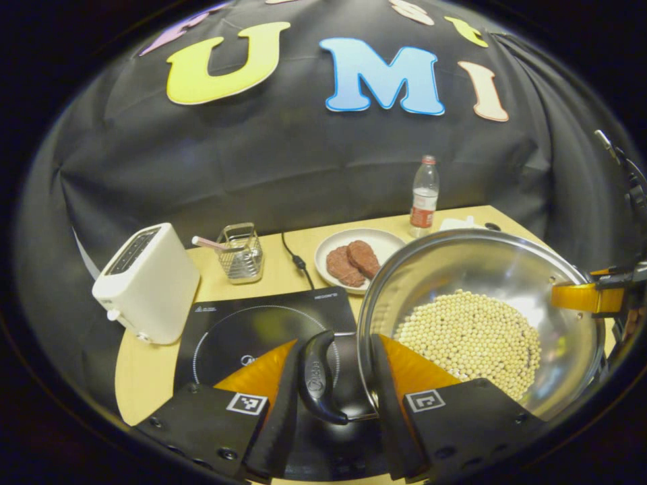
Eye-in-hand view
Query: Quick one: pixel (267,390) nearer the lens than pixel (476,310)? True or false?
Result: True.
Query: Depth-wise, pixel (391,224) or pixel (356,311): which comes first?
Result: Pixel (356,311).
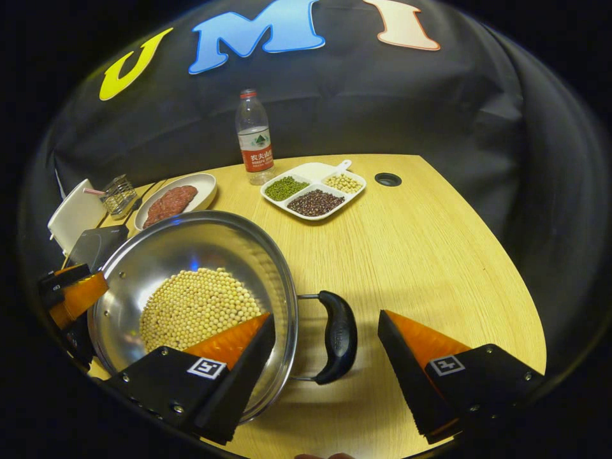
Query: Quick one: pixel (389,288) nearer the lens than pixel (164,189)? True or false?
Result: True.
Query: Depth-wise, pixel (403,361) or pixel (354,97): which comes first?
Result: Pixel (403,361).
